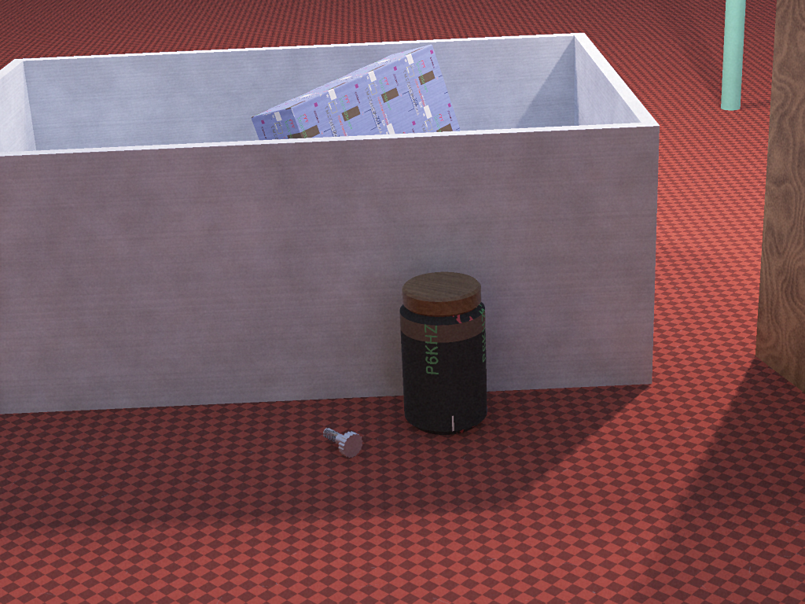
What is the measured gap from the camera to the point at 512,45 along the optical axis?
4.561ft

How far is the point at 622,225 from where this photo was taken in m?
1.056

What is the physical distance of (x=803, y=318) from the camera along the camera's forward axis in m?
1.065

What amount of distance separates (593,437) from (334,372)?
0.222 metres

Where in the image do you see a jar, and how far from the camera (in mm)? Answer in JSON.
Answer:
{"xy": [443, 352], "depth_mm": 1005}

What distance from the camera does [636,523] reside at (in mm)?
905

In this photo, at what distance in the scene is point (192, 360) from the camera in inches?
42.99

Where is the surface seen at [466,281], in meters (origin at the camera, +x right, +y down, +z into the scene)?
(0.049, -0.015, 1.024)

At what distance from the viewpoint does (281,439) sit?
3.421 feet

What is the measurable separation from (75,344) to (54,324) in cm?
2.4

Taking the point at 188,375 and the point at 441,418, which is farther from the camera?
the point at 188,375

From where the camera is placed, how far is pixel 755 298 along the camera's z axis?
4.178 ft

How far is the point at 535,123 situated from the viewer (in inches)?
55.95

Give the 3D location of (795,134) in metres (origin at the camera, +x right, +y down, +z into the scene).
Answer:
(0.308, -0.131, 1.039)

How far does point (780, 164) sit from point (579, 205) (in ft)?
0.552

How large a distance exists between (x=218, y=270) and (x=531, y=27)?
1.736 m

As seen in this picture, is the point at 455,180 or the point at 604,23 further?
the point at 604,23

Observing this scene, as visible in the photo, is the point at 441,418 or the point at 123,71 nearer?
the point at 441,418
